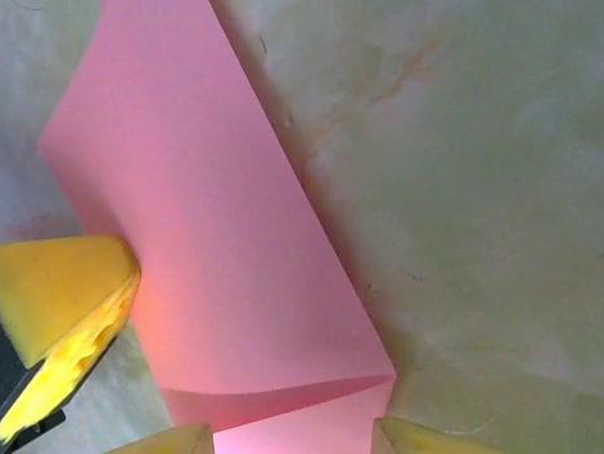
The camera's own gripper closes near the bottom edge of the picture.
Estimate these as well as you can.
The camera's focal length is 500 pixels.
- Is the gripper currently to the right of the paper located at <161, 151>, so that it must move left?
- yes
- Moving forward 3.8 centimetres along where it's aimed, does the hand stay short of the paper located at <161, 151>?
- yes
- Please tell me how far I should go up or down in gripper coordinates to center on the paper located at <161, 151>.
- up: 4.2 centimetres
